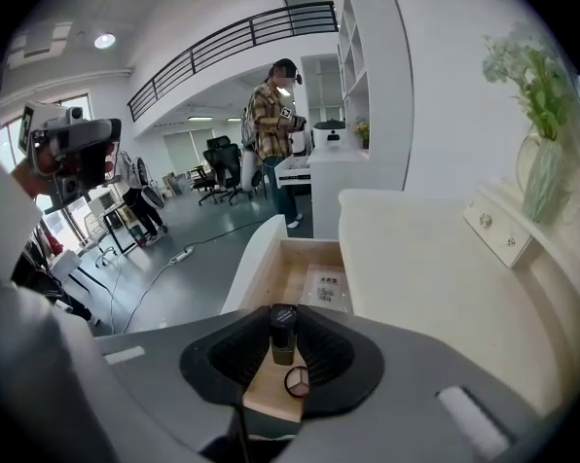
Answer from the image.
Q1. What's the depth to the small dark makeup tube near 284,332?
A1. Estimated at 0.091 meters.

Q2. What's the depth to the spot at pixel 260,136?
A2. Estimated at 1.071 meters.

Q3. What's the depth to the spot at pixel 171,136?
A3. Estimated at 3.445 meters.

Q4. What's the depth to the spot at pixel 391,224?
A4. Estimated at 0.251 meters.

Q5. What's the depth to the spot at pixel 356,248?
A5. Estimated at 0.216 meters.

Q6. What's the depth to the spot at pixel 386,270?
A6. Estimated at 0.174 meters.

